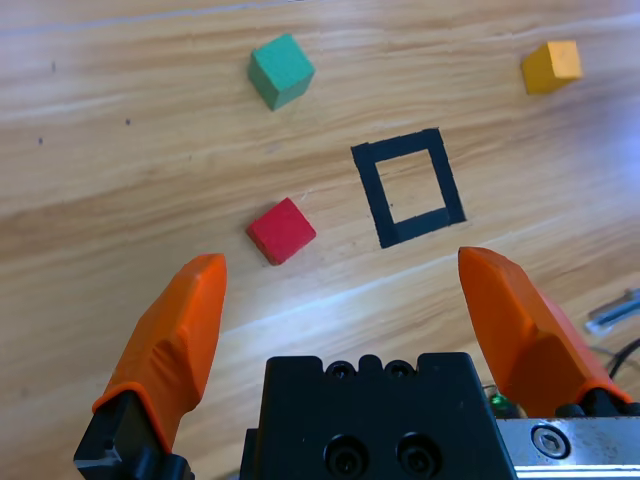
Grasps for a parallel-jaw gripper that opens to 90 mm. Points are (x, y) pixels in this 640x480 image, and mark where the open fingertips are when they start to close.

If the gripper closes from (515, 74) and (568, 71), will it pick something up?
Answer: Yes

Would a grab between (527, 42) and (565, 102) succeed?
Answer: Yes

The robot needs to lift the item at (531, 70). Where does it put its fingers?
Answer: [[535, 40], [553, 108]]

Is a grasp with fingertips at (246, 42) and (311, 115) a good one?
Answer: Yes

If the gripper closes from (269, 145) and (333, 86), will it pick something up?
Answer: No

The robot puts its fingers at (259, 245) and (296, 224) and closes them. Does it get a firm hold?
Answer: No

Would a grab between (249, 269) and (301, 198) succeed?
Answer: Yes

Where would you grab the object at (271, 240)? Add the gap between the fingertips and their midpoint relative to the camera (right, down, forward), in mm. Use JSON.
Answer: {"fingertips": [[249, 257], [305, 213]], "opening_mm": 63, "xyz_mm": [-35, -7, 344]}

